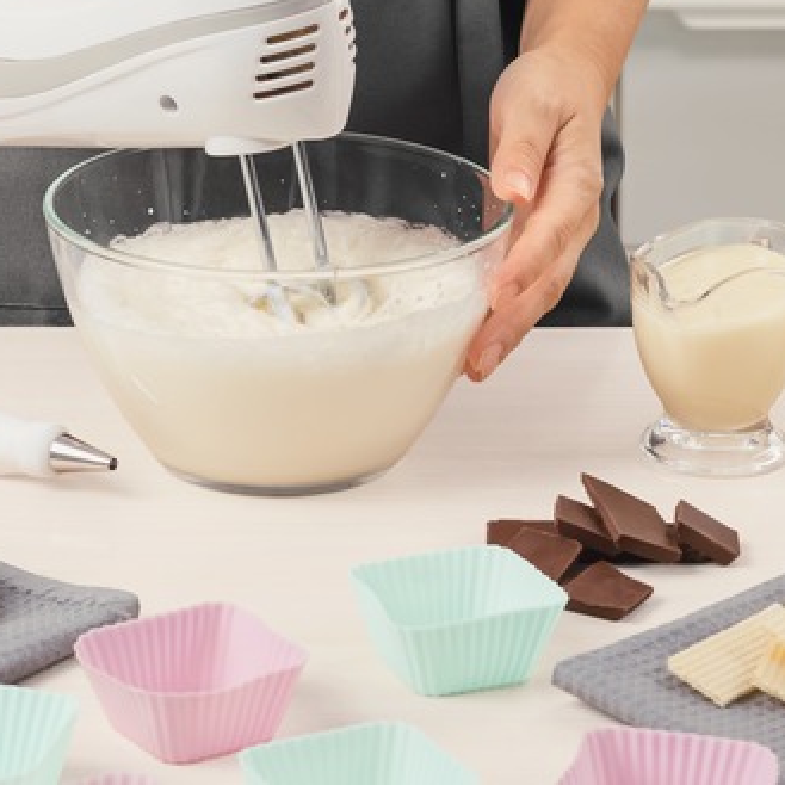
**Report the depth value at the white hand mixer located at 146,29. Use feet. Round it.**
Around 5 ft.

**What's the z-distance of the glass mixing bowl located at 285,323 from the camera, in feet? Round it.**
Around 5 ft.

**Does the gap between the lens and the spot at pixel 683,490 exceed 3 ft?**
Yes.

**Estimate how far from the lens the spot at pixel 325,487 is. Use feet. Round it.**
Around 6 ft.

